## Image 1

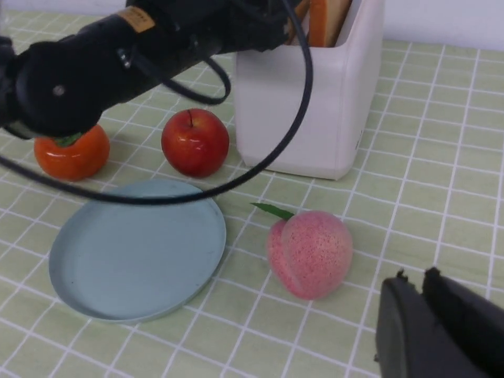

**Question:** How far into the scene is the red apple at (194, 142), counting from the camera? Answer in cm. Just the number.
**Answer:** 53.3

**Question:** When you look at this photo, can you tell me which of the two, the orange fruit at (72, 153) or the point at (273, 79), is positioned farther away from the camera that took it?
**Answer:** orange fruit at (72, 153)

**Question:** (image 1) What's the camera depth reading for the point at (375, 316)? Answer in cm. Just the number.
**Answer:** 43.1

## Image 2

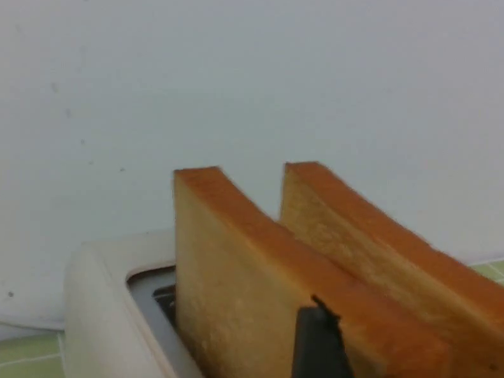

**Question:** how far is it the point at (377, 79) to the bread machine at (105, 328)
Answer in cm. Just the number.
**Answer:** 35.2

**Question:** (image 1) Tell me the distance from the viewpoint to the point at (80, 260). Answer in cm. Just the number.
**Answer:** 50.1

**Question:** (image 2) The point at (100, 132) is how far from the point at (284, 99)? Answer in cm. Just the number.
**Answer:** 14.7

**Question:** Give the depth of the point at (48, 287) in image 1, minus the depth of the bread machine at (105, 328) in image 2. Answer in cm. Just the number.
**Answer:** 27.3

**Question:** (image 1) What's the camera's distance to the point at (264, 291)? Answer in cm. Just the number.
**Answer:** 46.0

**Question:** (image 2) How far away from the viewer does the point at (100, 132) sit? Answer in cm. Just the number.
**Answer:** 40.1

